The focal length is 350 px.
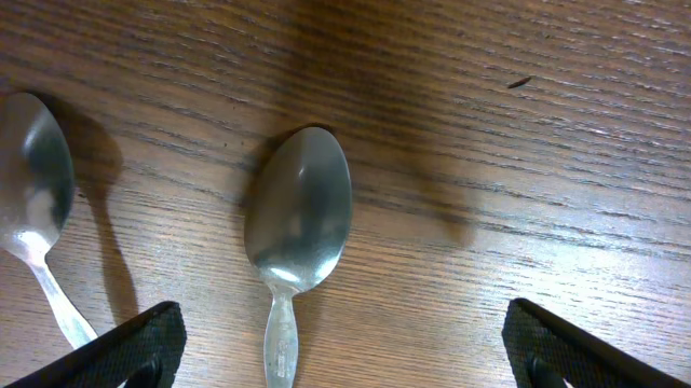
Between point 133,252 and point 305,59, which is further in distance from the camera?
point 133,252

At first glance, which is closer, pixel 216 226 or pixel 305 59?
pixel 305 59

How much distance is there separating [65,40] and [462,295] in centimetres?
13.1

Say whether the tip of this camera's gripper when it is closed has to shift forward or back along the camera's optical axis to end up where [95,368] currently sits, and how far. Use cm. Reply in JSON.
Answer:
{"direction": "back", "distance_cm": 3.2}

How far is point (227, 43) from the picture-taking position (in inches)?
3.26

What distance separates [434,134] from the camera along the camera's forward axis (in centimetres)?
9.1

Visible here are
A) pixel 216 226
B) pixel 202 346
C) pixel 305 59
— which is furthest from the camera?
pixel 202 346

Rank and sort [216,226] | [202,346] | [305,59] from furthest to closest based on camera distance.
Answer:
1. [202,346]
2. [216,226]
3. [305,59]

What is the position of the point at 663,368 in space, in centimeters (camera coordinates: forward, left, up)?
(12.7, -11.5, -6.3)

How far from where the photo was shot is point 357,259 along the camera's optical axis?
11.0cm

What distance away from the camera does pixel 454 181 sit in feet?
0.317

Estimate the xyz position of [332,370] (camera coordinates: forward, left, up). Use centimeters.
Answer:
(13.4, 0.6, -6.8)

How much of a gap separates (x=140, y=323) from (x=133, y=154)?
0.046 metres

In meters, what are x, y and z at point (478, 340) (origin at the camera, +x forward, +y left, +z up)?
(0.124, -0.047, -0.052)

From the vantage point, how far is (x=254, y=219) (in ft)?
0.315

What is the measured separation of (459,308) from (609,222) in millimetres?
52

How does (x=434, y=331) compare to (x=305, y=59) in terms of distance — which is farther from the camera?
(x=434, y=331)

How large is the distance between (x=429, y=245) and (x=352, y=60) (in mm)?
58

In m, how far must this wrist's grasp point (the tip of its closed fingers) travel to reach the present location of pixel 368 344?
0.039

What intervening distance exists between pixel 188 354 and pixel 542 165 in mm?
138

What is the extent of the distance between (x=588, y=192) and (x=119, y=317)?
0.159m

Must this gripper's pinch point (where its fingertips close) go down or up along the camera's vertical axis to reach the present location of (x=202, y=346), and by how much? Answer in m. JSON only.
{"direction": "down", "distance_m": 0.023}

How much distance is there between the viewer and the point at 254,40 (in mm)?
82

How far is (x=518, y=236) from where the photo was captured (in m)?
0.104

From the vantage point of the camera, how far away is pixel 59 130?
0.090 m

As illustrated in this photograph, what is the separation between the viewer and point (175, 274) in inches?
4.54

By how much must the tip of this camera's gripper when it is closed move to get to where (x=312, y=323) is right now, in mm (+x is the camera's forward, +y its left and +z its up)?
(28, 11, -12)
